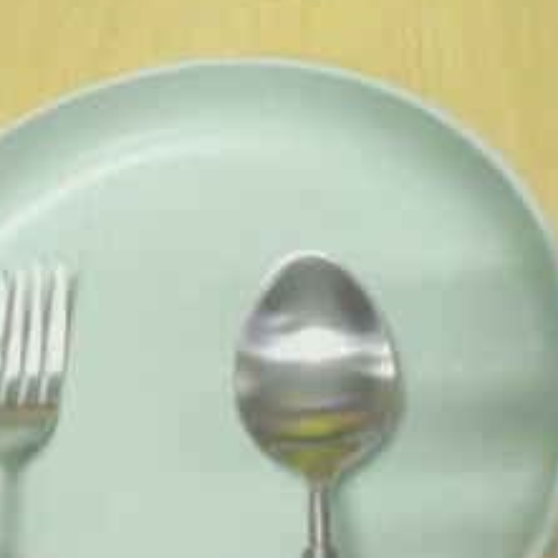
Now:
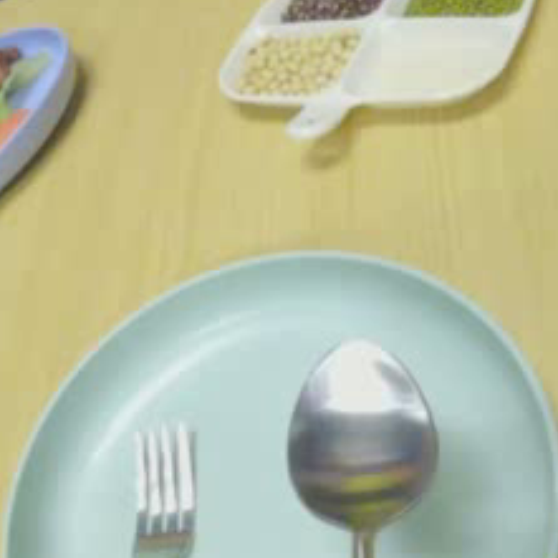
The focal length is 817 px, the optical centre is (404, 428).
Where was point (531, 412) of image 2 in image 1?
[534, 268]
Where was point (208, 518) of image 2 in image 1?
[77, 392]
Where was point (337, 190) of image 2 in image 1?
[287, 15]
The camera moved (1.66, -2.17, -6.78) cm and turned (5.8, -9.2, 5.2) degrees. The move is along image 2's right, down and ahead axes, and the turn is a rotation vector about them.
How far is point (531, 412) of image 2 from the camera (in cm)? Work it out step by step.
In image 1: (534, 268)
Lens distortion: too large to triangulate
Estimated depth ≈ 24.5 cm
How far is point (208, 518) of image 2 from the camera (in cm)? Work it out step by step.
In image 1: (77, 392)
Lens distortion: too large to triangulate
Estimated depth ≈ 27.4 cm
